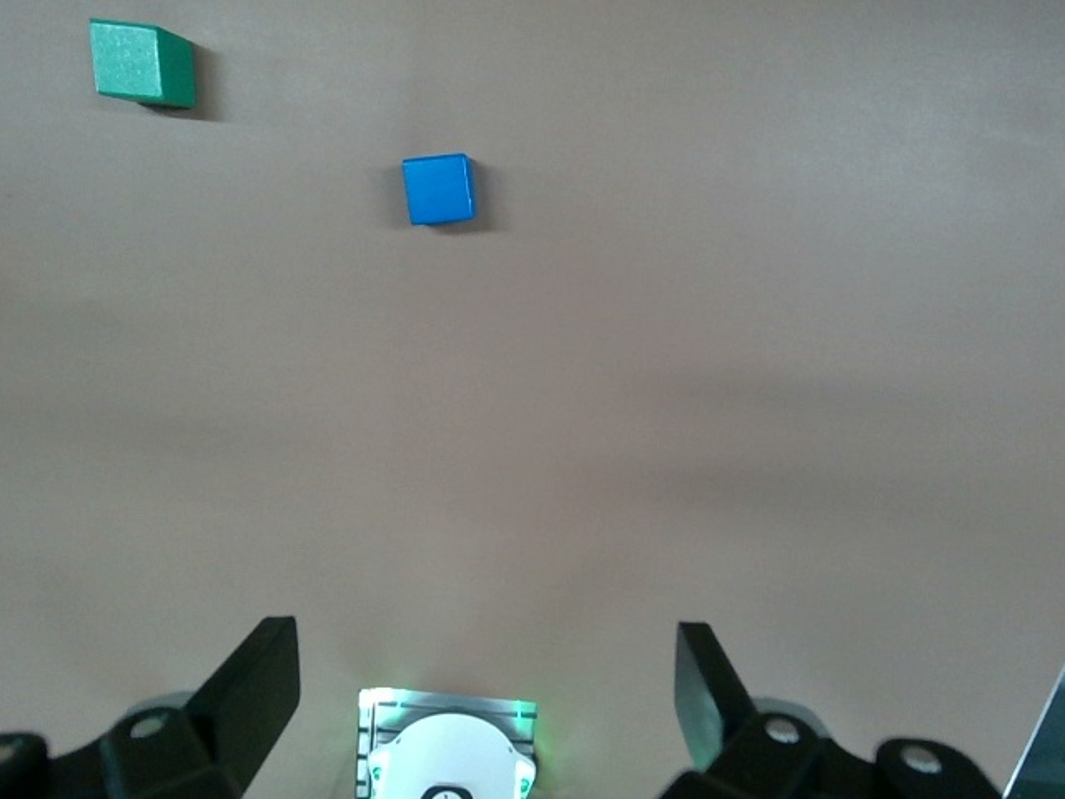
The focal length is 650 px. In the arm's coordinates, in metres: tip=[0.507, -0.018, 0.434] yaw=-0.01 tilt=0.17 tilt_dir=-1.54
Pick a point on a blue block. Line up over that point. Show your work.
Blue block: pixel (438, 182)
Going straight down, the gripper lands at: (516, 333)
Gap right in the picture ≈ -0.056 m
Gap up in the picture ≈ 0.127 m
Picture right, in the arm's axes = (cos(yaw), sin(yaw)) = (cos(-0.01), sin(-0.01)) = (1.000, -0.010)
Picture up, in the arm's axes = (-sin(yaw), cos(yaw)) = (0.010, 1.000)
Move = gap right * picture right + gap up * picture up = -0.056 * (1.000, -0.010) + 0.127 * (0.010, 1.000) = (-0.055, 0.128) m
Target = tip + move = (0.507, -0.018) + (-0.055, 0.128) = (0.452, 0.110) m
Length of the move = sqrt((-0.055)^2 + 0.128^2) = 0.139 m
Lined up before moving (within 0.02 m)? 0.139 >= 0.02, so no
